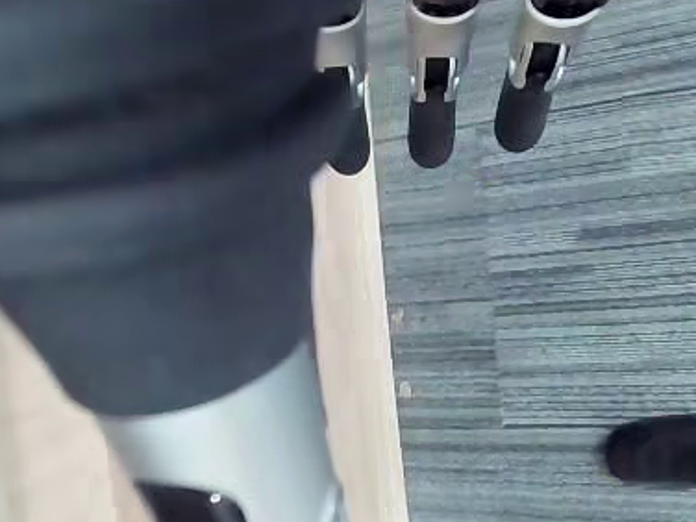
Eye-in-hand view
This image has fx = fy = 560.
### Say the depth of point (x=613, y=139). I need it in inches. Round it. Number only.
21

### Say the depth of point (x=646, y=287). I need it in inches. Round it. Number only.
21

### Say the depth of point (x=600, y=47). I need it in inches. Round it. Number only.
21

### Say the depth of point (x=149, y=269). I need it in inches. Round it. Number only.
2

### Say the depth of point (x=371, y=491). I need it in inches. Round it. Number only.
23

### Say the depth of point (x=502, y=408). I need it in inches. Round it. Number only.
23

